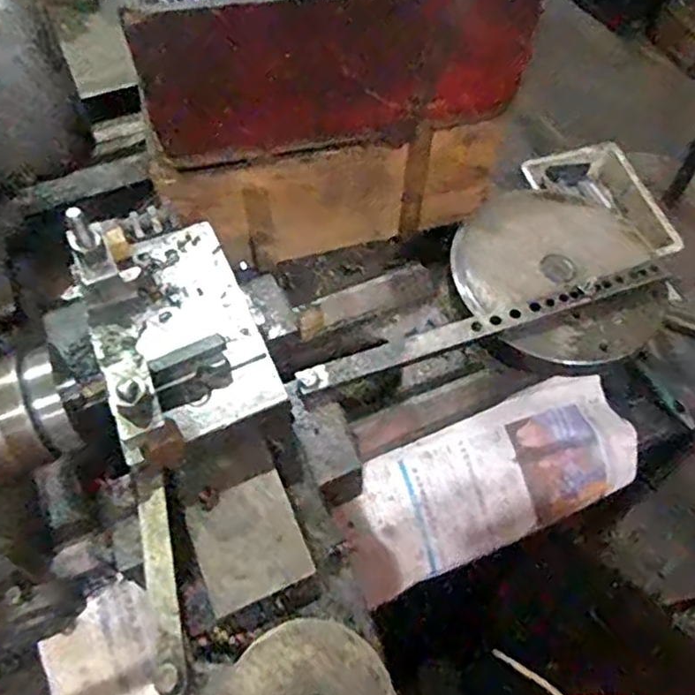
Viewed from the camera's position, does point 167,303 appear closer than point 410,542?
Yes

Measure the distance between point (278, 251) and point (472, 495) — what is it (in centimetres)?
32.7

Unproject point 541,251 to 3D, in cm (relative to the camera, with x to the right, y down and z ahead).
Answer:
(17.7, -8.8, 60.4)

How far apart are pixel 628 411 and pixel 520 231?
0.217 metres

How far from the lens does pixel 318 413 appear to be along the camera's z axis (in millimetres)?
522

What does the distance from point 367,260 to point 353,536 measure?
0.324 m

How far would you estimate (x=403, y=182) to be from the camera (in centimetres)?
70.1

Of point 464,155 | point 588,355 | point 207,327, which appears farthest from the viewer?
point 464,155

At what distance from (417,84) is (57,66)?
0.326 m

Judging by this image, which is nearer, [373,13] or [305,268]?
[373,13]

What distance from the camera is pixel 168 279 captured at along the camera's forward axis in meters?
0.515

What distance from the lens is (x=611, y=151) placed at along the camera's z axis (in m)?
0.805

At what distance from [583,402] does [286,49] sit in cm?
43.1

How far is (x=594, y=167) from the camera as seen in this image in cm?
81.7

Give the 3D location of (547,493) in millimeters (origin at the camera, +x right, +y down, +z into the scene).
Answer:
(186, 133, 633)

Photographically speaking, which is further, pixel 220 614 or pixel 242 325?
pixel 242 325

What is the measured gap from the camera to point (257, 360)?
1.573ft

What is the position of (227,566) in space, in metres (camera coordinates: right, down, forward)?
(-0.077, 0.140, 0.448)

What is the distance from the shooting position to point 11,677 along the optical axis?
578mm

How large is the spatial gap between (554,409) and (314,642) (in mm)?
344

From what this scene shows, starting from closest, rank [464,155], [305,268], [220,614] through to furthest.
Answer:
[220,614] → [464,155] → [305,268]

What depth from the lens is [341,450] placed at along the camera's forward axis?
0.510 meters

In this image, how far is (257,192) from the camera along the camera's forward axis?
2.193ft
